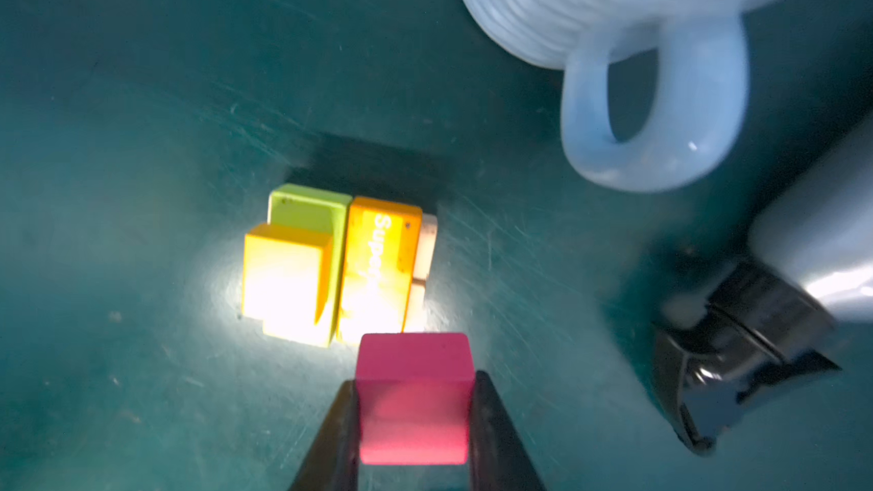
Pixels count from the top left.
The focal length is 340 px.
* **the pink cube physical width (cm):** 2.8
